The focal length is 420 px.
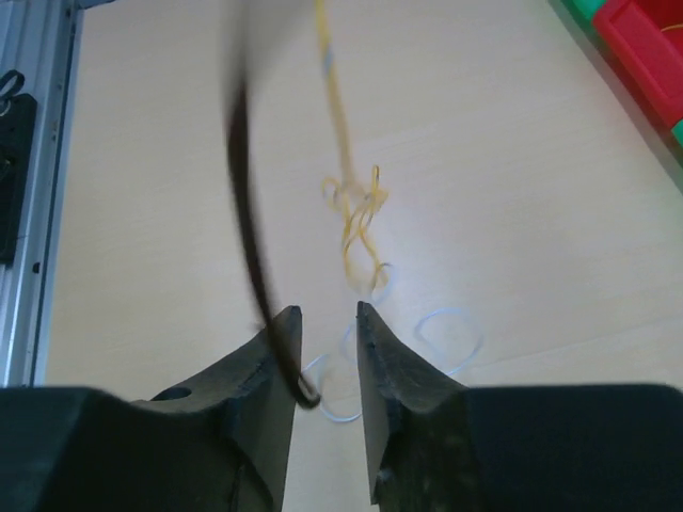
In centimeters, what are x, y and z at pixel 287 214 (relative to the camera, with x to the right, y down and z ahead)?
(-4.5, -3.6, 34.2)

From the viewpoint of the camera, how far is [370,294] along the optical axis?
30.4 cm

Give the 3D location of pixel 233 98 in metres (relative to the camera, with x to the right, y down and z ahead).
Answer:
(-0.107, -0.155, 0.405)

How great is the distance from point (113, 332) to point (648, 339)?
1.229 feet

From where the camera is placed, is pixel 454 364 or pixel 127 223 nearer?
pixel 454 364

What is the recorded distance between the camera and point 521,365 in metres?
0.270

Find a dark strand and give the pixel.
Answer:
[248, 229]

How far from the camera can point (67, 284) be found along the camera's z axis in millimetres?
346

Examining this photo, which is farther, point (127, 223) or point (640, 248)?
point (127, 223)

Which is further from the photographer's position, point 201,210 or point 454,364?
point 201,210

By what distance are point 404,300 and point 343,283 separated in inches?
1.84

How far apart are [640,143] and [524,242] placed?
128mm

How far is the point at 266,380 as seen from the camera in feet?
0.274

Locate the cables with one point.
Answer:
[361,248]

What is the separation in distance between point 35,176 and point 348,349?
333 millimetres

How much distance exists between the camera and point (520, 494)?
2.9 centimetres

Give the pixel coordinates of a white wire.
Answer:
[444, 310]

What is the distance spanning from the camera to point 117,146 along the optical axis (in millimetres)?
402

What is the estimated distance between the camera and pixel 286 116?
15.17 inches

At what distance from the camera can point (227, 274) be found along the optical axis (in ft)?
1.075

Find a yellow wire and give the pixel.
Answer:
(359, 219)
